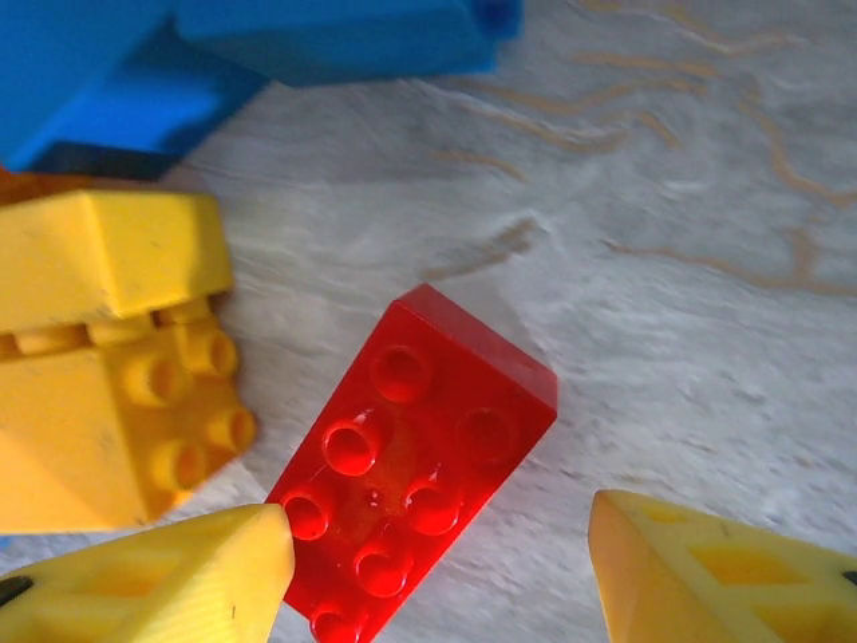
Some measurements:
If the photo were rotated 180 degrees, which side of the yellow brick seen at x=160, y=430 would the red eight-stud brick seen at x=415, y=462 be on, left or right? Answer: left
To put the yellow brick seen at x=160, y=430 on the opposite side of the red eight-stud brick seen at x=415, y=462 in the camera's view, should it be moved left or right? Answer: right
